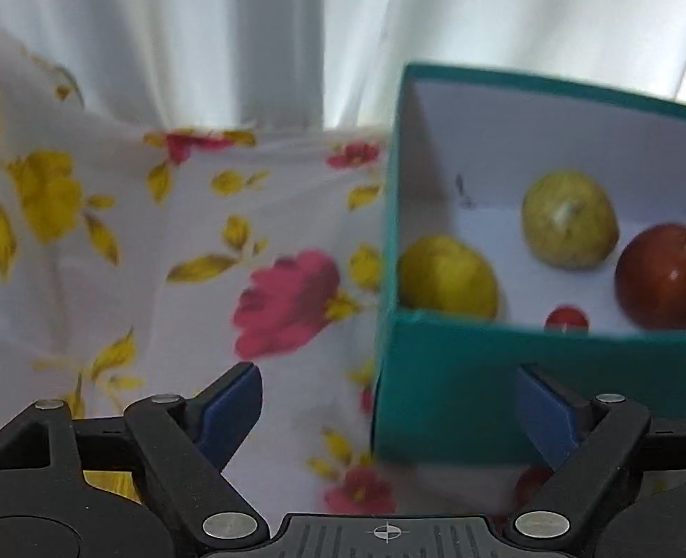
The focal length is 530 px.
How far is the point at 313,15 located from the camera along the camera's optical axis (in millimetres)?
366

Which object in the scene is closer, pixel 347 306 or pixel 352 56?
pixel 347 306

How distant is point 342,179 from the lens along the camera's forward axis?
0.402 meters

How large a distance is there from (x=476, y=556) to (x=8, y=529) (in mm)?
62

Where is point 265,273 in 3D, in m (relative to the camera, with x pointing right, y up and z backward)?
(-0.049, 0.003, -0.333)

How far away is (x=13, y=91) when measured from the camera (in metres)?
0.268

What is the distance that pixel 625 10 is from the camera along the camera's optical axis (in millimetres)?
376

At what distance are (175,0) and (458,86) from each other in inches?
10.23

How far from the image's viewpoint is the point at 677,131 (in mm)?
311

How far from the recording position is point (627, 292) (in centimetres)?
29.0

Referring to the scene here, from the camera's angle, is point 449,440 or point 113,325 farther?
point 113,325

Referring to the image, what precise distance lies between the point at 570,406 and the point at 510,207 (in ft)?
0.979

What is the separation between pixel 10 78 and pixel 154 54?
17.9 centimetres

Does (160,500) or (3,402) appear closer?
(160,500)

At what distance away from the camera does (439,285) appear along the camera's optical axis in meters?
0.252

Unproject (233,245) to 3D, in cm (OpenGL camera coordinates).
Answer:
(-7.4, 2.2, -35.1)

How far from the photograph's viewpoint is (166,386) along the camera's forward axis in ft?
0.876
